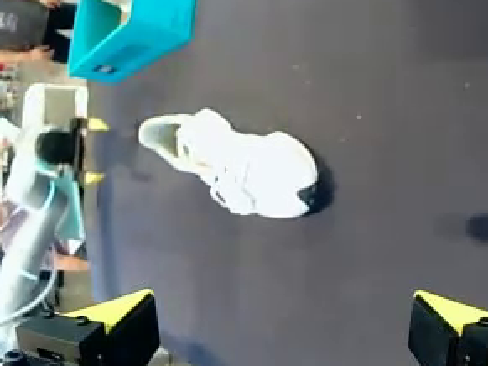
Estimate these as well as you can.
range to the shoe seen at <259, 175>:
16.0 inches.
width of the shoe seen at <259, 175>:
3.6 inches.
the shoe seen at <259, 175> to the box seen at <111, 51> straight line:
18.5 inches.
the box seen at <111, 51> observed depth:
25.0 inches.
